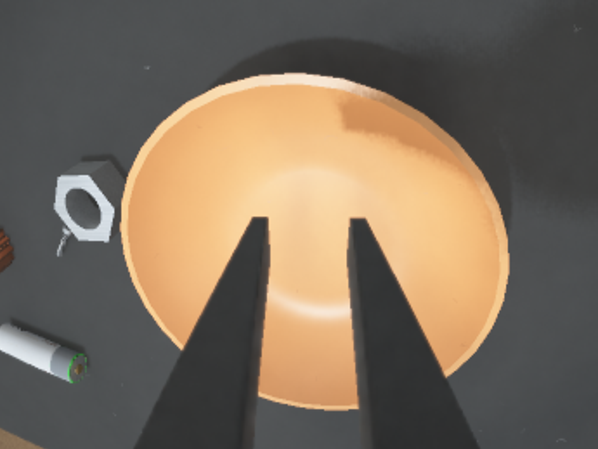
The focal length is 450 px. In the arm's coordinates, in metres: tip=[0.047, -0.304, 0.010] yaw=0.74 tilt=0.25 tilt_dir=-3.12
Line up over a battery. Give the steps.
Battery: at (42, 352)
Going straight down, the gripper lands at: (344, 142)
Gap right in the image ≈ -0.188 m
Gap up in the image ≈ -0.148 m
Image right, in the arm's axes = (cos(yaw), sin(yaw)) = (cos(0.74), sin(0.74)) = (0.738, 0.674)
Image up, in the arm's axes = (-sin(yaw), cos(yaw)) = (-0.674, 0.738)
Move = gap right · image right + gap up · image up = -0.188 · (0.738, 0.674) + (-0.148) · (-0.674, 0.738) = (-0.039, -0.236) m
Goal = tip + move = (0.047, -0.304) + (-0.039, -0.236) = (0.008, -0.540) m
Length of the move = √((-0.039)² + (-0.236)²) = 0.239 m
Lined up to begin with (within 0.02 m)? 0.239 ≥ 0.02, so no
